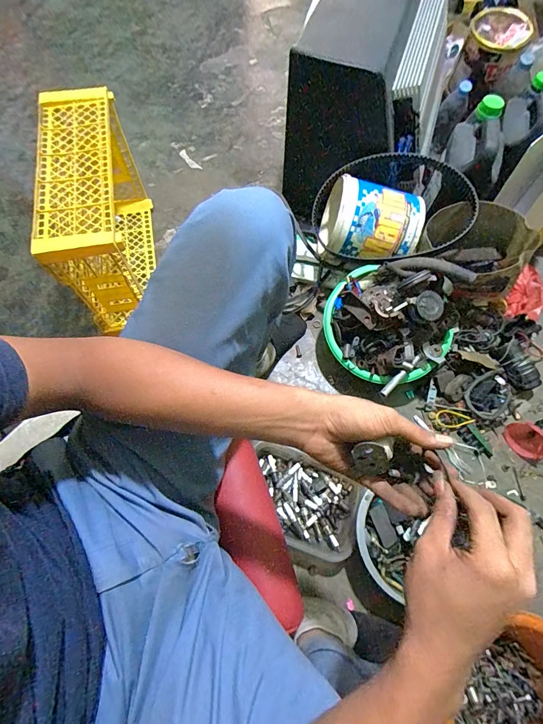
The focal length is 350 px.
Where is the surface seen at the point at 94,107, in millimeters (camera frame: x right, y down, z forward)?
(-358, -516, 733)

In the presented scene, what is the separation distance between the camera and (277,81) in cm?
125.5

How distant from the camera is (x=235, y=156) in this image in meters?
1.140

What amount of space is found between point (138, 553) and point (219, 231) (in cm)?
36.1

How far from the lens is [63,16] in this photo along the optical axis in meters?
1.335

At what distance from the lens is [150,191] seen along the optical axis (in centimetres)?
105.6

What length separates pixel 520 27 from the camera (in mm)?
892

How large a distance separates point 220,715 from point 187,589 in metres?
0.112

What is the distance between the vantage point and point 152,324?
39.7 centimetres

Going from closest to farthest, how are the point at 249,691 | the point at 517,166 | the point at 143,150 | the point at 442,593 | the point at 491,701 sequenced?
the point at 442,593, the point at 249,691, the point at 491,701, the point at 517,166, the point at 143,150

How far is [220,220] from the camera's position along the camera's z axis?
380 millimetres

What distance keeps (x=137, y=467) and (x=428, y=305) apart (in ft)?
1.912

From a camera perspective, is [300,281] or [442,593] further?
[300,281]

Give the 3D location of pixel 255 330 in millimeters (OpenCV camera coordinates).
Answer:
(-19, -37, 416)

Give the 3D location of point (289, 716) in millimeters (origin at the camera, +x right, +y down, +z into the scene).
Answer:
(17, 340, 334)

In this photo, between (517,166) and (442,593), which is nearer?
(442,593)

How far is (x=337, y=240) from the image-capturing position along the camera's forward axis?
78.7 centimetres

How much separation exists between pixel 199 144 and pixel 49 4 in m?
0.908

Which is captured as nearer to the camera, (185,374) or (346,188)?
(185,374)

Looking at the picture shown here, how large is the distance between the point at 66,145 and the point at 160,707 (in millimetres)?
887

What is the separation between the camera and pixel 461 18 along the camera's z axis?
137.6cm

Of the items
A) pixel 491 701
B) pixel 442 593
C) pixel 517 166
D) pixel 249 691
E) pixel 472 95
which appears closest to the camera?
pixel 442 593

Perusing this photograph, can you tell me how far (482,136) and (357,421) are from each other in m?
0.748
